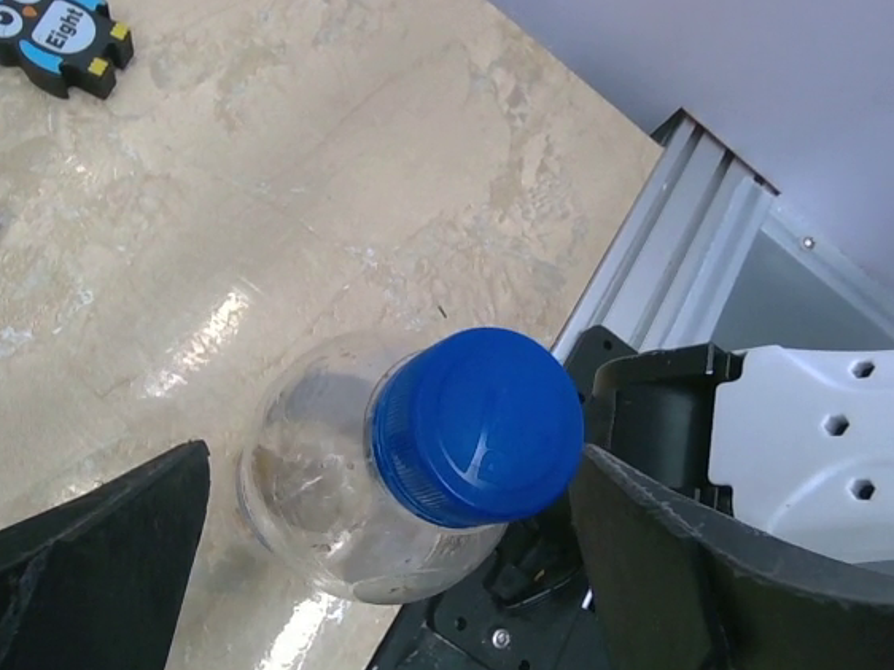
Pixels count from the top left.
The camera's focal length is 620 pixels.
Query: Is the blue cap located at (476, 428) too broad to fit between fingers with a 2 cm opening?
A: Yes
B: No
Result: A
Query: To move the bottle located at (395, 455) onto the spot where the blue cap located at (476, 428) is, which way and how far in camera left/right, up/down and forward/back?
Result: 1.2 cm to the right / 0.5 cm up / 0.5 cm back
